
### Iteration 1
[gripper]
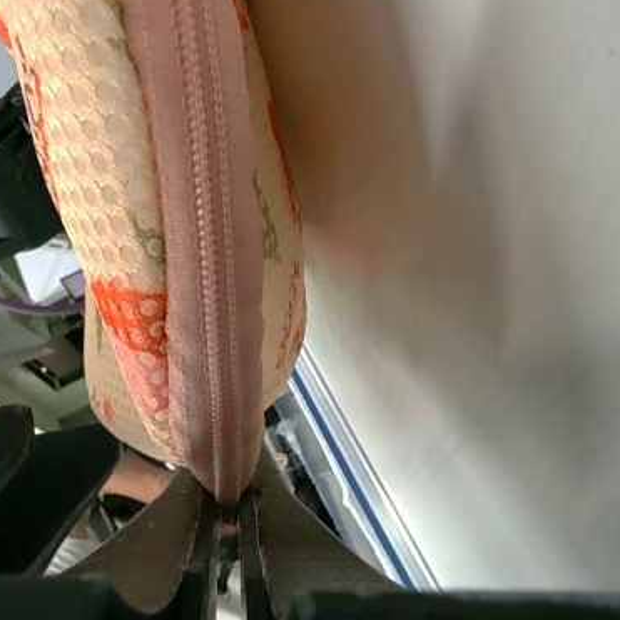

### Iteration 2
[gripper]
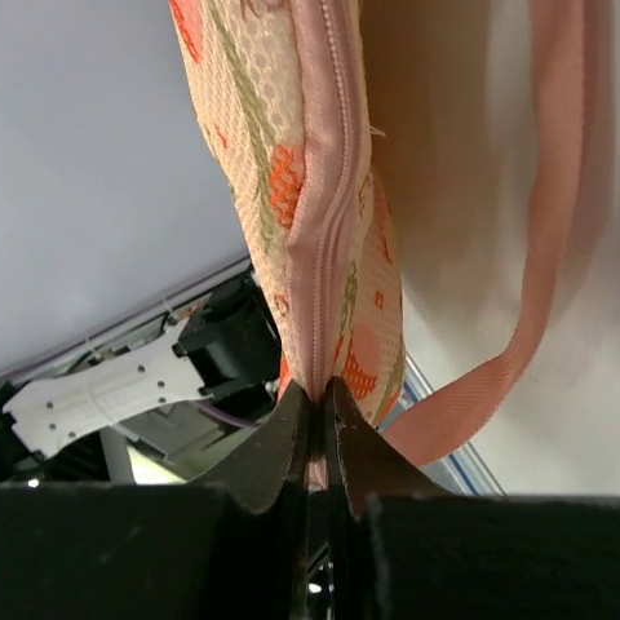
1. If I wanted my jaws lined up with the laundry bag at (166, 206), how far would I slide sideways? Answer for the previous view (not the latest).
0.008 m to the left
